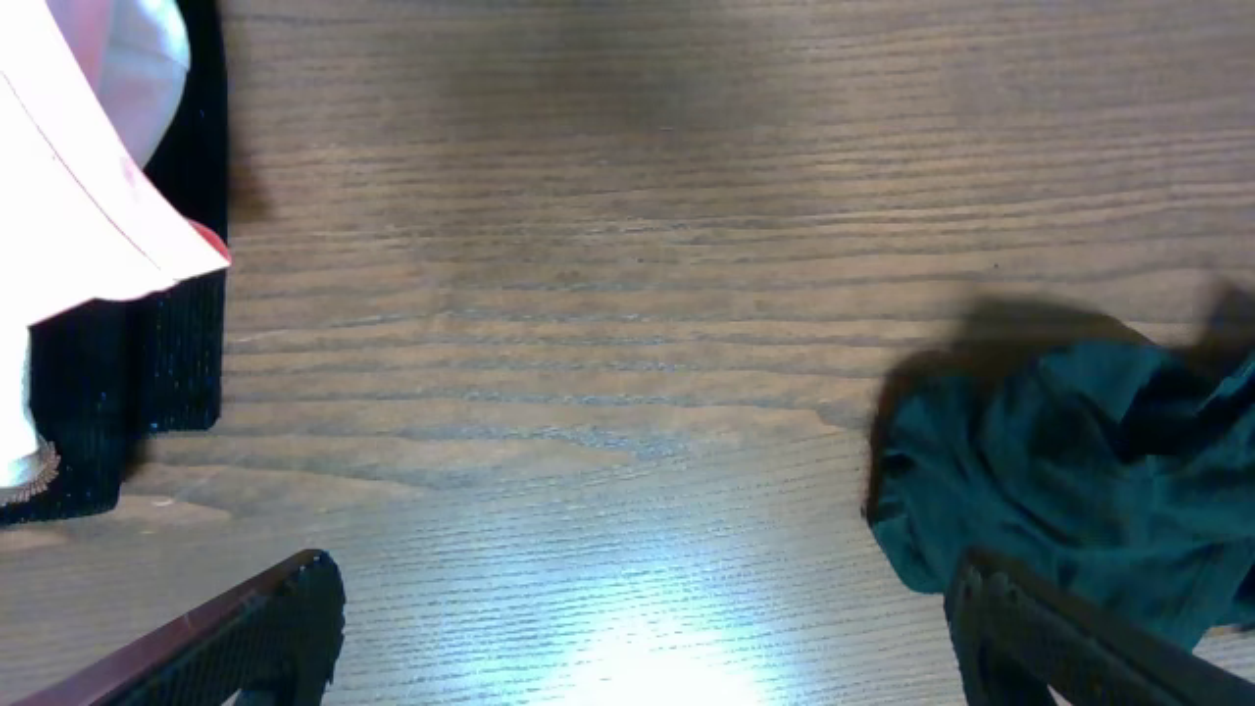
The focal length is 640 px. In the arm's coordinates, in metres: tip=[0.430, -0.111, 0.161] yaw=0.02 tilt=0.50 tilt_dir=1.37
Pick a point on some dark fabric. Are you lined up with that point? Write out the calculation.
Dark fabric: pixel (1083, 471)
Going straight down, the gripper lands at: (580, 449)
Offset right in the image ≈ 0.206 m
Offset up in the image ≈ -0.007 m
Image right, in the arm's axes = (cos(yaw), sin(yaw)) = (cos(0.02), sin(0.02)) = (1.000, 0.020)
Image up, in the arm's axes = (-sin(yaw), cos(yaw)) = (-0.020, 1.000)
Move = offset right × image right + offset up × image up = 0.206 × (1.000, 0.020) + (-0.007) × (-0.020, 1.000) = (0.206, -0.003) m
Target = tip + move = (0.430, -0.111) + (0.206, -0.003) = (0.636, -0.114) m
Length of the move = √(0.206² + (-0.003)²) = 0.206 m
Lined up (within 0.02 m)? 0.206 ≥ 0.02, so no
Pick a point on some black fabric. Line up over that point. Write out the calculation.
Black fabric: pixel (124, 353)
Going straight down, the gripper lands at: (580, 449)
Offset right in the image ≈ -0.161 m
Offset up in the image ≈ 0.036 m
Image right, in the arm's axes = (cos(yaw), sin(yaw)) = (cos(0.02), sin(0.02)) = (1.000, 0.020)
Image up, in the arm's axes = (-sin(yaw), cos(yaw)) = (-0.020, 1.000)
Move = offset right × image right + offset up × image up = -0.161 × (1.000, 0.020) + 0.036 × (-0.020, 1.000) = (-0.162, 0.033) m
Target = tip + move = (0.430, -0.111) + (-0.162, 0.033) = (0.268, -0.078) m
Length of the move = √((-0.162)² + 0.033²) = 0.165 m
Lined up to begin with (within 0.02 m)? 0.165 ≥ 0.02, so no
